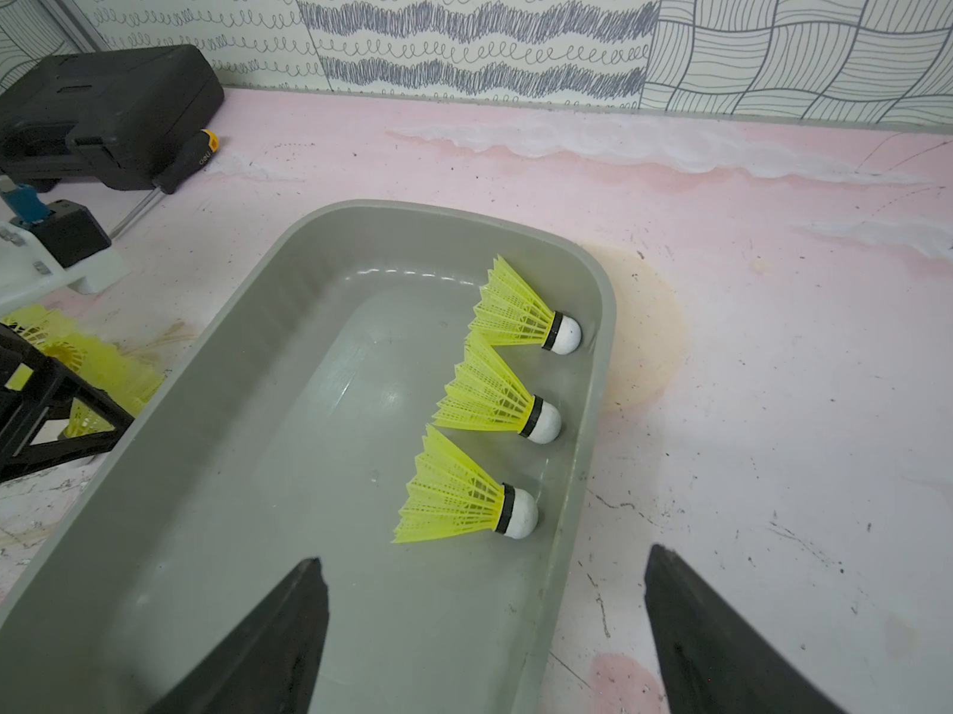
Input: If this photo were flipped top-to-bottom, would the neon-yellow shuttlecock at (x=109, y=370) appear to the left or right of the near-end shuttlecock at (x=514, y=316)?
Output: left
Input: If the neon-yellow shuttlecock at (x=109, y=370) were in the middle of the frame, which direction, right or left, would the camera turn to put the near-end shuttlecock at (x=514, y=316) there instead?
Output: right
